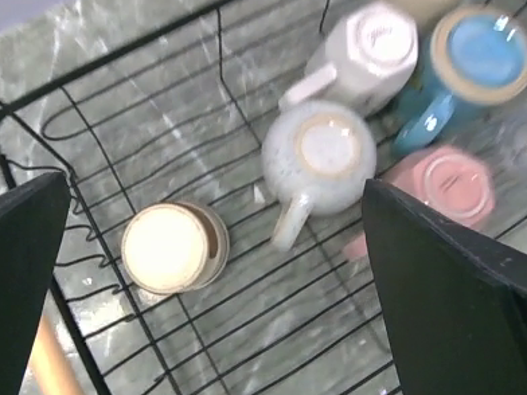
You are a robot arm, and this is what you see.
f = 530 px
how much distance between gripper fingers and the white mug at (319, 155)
0.274 m

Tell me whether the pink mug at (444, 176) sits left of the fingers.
no

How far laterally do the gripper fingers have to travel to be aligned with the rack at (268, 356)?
0.035 m to the right

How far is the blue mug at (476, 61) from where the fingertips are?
0.333 m

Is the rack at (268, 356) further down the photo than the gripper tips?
yes

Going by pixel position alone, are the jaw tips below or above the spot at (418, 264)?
above

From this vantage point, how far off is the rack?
0.470 m

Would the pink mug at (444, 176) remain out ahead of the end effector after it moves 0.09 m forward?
yes

